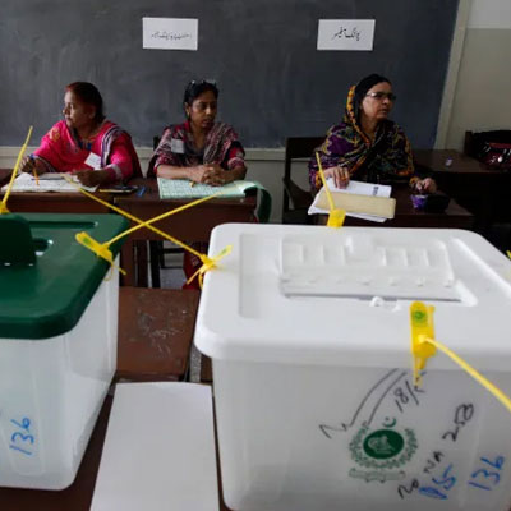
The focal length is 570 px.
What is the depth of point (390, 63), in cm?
284.8
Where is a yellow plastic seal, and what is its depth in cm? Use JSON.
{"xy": [159, 231], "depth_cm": 82.3}
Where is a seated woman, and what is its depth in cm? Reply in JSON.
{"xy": [201, 152], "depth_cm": 236.0}
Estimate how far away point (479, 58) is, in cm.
285.7
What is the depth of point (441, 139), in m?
2.998
